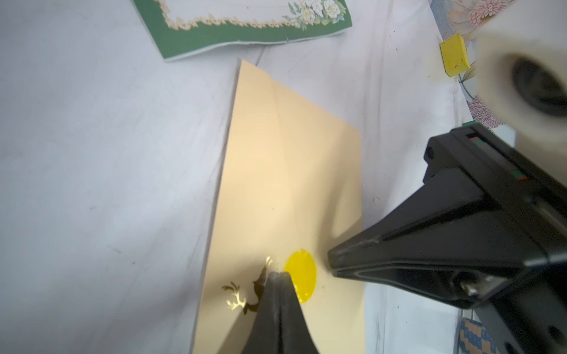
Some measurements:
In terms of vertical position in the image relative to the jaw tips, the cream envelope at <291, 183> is further up.
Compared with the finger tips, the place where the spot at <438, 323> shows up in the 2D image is lower.
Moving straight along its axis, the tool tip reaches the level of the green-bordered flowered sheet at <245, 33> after 70mm.
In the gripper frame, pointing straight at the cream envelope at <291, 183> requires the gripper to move up.
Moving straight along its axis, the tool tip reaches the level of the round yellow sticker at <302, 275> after 10mm.
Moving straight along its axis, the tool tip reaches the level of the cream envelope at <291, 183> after 36mm.
